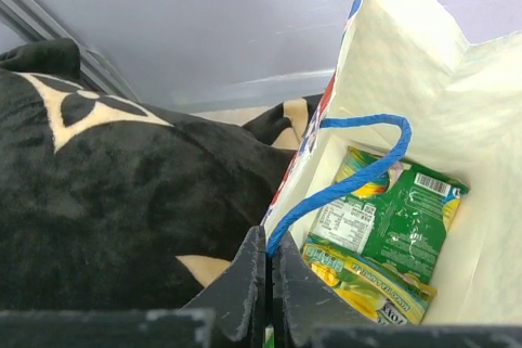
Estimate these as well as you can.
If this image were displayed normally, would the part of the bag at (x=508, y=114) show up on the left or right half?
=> Right.
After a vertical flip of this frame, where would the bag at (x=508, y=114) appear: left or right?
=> Right.
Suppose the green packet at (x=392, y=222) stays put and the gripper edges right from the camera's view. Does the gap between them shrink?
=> Yes.
